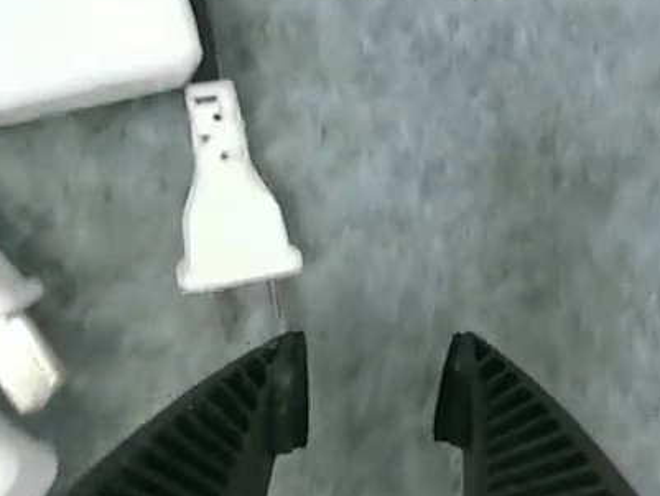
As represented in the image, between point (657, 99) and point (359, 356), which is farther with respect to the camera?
point (657, 99)

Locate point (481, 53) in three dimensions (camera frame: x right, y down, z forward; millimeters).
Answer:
(36, -46, 175)

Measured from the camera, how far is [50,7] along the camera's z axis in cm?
12.0

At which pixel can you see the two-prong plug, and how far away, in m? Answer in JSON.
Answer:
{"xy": [232, 216], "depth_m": 0.147}

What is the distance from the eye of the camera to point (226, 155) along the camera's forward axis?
147 mm

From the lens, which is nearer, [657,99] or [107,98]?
[107,98]

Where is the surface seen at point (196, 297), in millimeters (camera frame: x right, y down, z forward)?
(-28, 10, 158)

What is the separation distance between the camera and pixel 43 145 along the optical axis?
14.6 cm

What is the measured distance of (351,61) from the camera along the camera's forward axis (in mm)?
164

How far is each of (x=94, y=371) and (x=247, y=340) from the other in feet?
0.103

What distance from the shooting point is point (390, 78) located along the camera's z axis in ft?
0.552

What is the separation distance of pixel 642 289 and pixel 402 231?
0.074 m

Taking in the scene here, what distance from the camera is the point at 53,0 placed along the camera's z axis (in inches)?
4.73

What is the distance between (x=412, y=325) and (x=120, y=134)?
78mm

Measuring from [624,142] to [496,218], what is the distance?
4.3 cm

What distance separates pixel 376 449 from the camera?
17.6 centimetres

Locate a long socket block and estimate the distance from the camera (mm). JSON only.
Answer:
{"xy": [18, 27], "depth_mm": 119}

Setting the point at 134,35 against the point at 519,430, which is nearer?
the point at 519,430

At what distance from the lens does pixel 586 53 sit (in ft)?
0.606
